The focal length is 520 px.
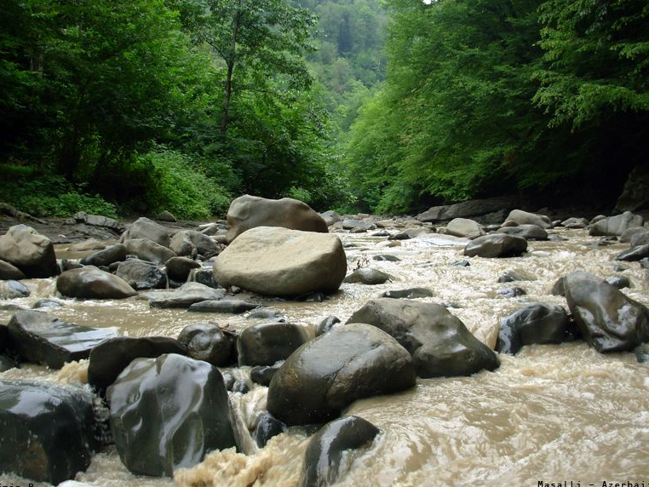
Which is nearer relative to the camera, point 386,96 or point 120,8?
point 120,8

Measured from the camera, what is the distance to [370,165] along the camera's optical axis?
34.0 meters

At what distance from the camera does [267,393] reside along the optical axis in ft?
8.74

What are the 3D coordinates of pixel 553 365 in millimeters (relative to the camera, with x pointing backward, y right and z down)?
(-2927, 1305, 697)

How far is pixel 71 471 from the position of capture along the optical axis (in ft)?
6.84

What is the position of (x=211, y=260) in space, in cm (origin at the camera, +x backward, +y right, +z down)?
(-677, -148, 23)

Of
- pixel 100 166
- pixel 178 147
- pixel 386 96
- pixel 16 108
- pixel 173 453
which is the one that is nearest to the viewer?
pixel 173 453

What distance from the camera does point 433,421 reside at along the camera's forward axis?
225cm

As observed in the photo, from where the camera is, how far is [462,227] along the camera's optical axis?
10934mm

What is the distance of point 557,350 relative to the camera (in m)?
3.20

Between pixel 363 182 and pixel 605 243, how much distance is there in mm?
26991

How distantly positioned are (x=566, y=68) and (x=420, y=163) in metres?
6.45

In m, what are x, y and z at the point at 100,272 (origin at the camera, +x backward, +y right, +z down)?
(-4.78, -2.07, 0.26)

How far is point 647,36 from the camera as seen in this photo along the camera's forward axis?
9883 mm

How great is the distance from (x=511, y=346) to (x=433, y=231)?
9286 millimetres

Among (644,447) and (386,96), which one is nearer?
(644,447)

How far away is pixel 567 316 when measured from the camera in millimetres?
3455

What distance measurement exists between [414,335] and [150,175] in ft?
36.1

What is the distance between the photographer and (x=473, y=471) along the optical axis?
1870 millimetres

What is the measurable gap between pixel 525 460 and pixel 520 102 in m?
13.7

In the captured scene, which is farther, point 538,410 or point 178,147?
point 178,147

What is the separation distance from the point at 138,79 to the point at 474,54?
9.40 m

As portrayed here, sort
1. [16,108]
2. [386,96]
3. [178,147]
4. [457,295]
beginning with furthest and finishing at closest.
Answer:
[386,96] > [178,147] > [16,108] > [457,295]
